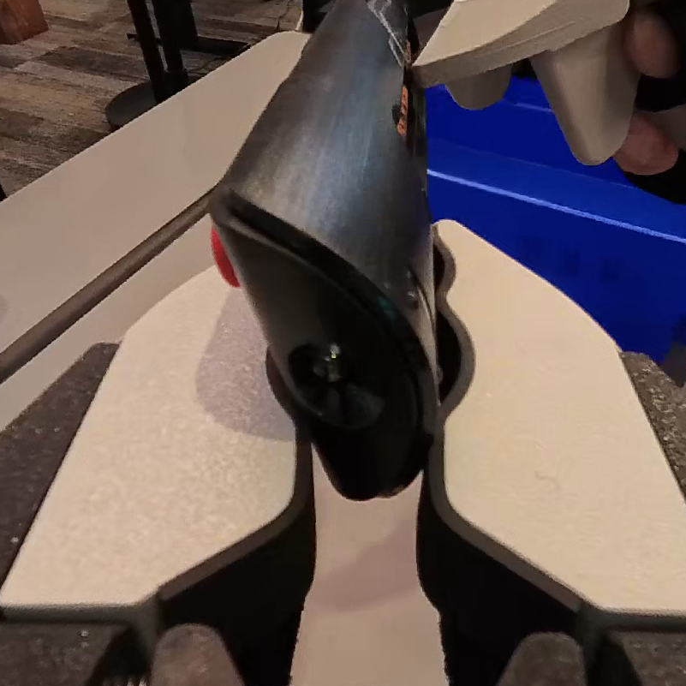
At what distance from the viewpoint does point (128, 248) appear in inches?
21.29

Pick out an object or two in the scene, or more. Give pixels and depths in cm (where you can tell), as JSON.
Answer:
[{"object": "blue bin", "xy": [576, 208]}, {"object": "black remote", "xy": [329, 208], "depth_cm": 7.1}, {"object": "grey table", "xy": [86, 213], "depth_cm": 58.1}]

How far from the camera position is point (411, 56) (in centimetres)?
15.3

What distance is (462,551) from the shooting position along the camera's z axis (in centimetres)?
7.1

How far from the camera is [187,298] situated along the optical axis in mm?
105

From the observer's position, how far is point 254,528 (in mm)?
72

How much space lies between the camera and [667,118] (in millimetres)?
227

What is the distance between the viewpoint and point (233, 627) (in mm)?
75

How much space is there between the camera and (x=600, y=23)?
0.159m
